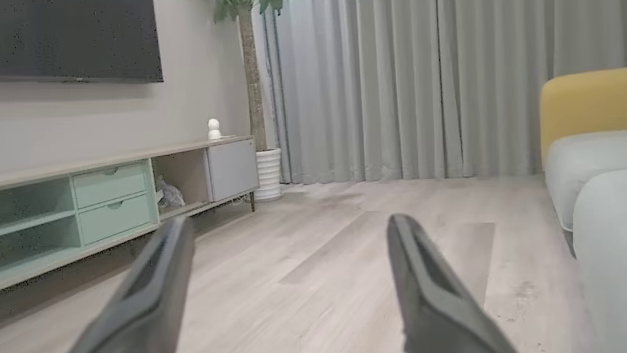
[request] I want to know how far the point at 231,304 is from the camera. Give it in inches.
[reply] 66.0 inches
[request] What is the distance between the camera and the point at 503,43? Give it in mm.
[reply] 3589 millimeters
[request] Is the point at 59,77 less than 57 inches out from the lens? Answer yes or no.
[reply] No
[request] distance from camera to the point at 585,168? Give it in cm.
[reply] 177.2 centimeters
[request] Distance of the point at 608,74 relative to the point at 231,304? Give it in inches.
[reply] 94.2 inches
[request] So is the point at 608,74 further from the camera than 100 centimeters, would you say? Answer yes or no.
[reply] Yes
